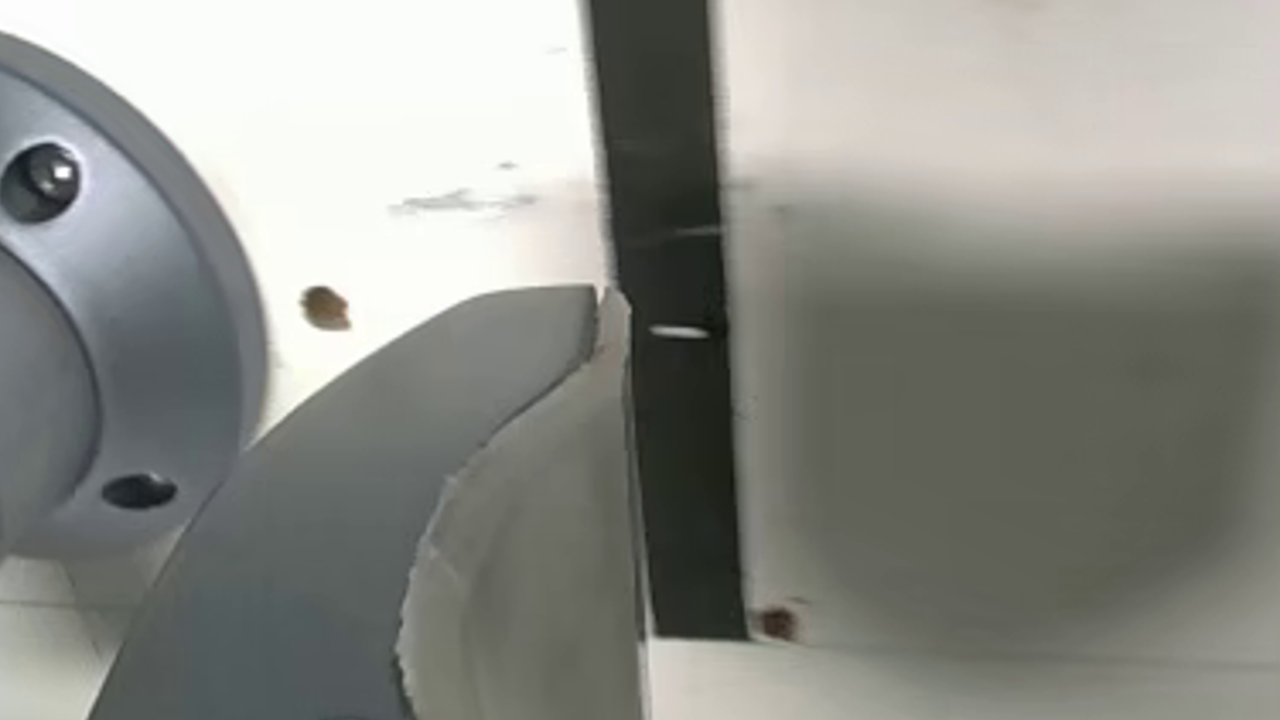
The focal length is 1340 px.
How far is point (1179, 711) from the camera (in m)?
0.25
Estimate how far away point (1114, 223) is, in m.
0.20
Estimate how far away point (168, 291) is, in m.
0.22
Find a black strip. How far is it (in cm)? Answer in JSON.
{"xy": [663, 220], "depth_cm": 21.7}
